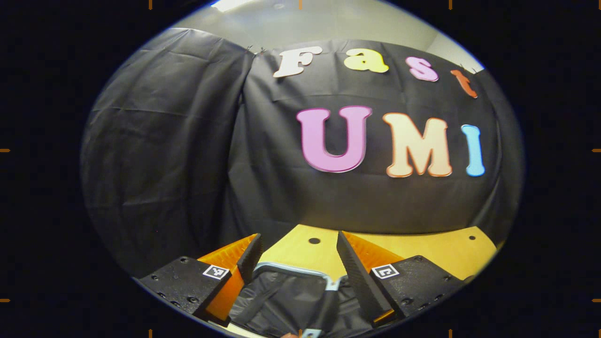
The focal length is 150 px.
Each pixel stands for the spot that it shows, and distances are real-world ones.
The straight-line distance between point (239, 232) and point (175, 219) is 396 mm.
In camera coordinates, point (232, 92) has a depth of 664 mm.
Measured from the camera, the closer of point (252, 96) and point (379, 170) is point (379, 170).
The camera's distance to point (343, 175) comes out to 613 mm.
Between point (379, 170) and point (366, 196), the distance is 141 mm.
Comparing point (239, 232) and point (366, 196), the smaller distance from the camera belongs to point (366, 196).
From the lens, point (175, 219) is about 465 mm away.
